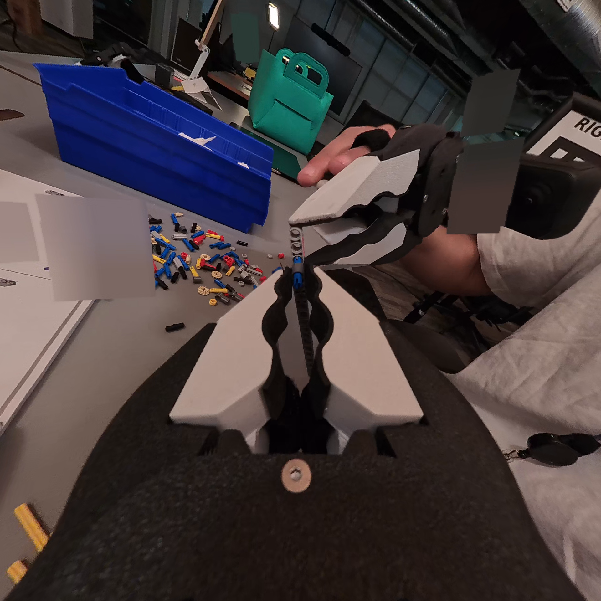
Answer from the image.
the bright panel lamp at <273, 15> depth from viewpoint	172.9 inches
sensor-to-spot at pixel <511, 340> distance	12.4 inches
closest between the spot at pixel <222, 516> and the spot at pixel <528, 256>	the spot at pixel <222, 516>
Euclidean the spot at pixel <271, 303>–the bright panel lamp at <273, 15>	258.8 inches
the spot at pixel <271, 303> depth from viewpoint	4.2 inches
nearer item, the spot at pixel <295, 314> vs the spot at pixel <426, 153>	the spot at pixel <426, 153>
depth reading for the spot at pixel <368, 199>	6.1 inches
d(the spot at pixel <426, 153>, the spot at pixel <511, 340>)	10.8 inches
